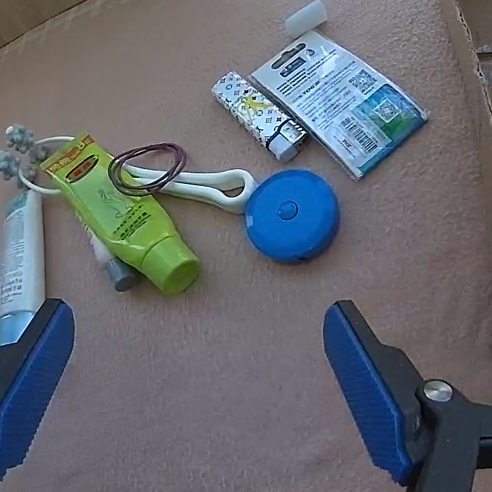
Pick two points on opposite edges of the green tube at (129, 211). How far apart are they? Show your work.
Physical span: about 4.0 cm
Endpoints: (101, 239), (147, 195)
Span in pixels = sqrt((147 - 101)^2 + (239 - 195)^2) = 64 px
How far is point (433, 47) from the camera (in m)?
0.213
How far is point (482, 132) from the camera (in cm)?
14.9
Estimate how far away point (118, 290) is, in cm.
24.5
